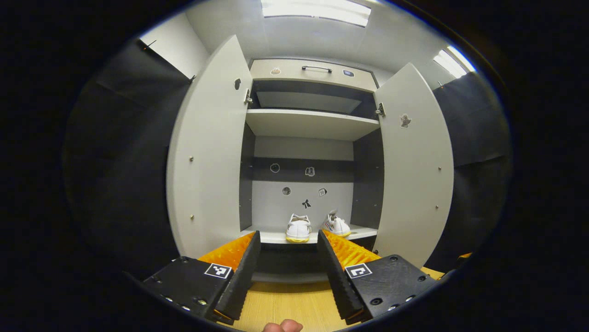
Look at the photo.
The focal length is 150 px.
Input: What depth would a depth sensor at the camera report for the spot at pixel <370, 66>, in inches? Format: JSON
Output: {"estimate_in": 58.0}
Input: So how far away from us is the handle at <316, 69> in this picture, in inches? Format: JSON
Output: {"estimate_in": 18.0}
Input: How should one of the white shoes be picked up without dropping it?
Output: Grip it firmly by the heel
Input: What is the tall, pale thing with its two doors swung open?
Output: A cabinet
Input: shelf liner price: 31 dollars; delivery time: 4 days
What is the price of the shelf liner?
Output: The shelf liner costs 31 dollars.
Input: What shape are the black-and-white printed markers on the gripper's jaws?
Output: Square
